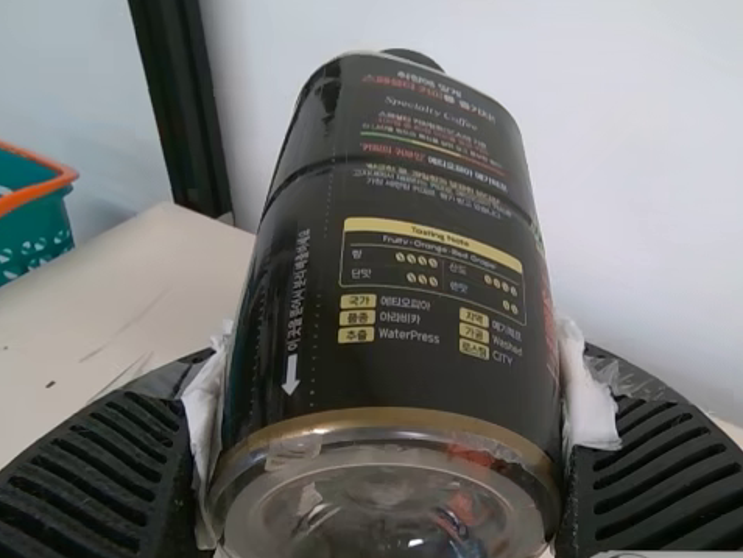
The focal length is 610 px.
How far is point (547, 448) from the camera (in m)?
0.092
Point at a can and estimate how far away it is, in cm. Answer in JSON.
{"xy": [391, 434], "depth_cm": 8.1}
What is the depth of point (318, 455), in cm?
8.3
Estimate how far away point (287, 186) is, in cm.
11.2
